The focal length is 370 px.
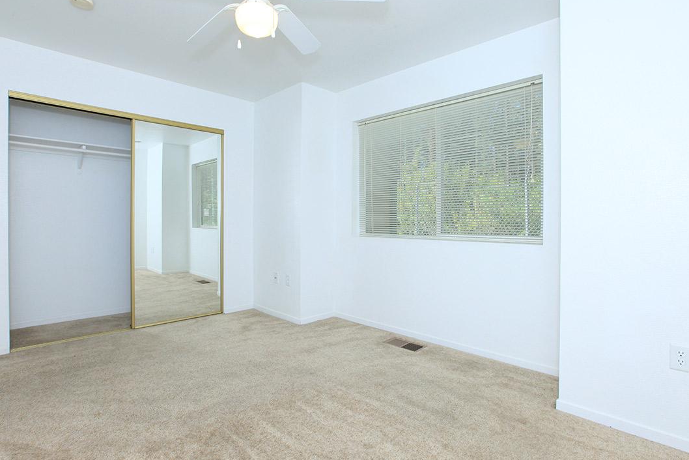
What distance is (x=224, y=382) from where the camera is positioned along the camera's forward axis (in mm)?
2501

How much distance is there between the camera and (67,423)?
1974 mm

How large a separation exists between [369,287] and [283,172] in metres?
1.58

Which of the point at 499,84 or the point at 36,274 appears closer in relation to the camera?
the point at 499,84

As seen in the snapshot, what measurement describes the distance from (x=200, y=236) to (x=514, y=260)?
3182mm

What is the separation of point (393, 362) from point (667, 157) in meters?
2.14

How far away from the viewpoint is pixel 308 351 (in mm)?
3122

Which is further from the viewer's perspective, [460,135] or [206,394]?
[460,135]

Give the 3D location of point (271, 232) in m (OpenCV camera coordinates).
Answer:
(-0.86, 0.03, 4.28)

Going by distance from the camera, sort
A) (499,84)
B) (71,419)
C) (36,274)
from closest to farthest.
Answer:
(71,419) < (499,84) < (36,274)

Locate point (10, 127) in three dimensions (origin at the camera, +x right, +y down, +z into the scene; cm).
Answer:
(-315, -97, 338)

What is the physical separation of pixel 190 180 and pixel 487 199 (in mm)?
3094

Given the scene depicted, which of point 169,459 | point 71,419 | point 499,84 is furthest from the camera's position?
point 499,84

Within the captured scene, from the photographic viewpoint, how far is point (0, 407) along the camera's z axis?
2127 millimetres

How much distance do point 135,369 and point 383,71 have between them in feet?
10.9

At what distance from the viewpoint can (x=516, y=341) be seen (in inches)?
112

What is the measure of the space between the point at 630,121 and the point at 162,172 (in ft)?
13.0

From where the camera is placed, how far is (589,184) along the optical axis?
2.07 metres

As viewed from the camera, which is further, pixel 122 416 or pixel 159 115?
pixel 159 115

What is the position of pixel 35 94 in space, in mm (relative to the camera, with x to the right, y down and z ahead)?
(-2601, -1139, 3020)

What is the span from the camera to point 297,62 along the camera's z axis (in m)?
3.28

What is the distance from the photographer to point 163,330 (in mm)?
3680

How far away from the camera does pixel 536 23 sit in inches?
105
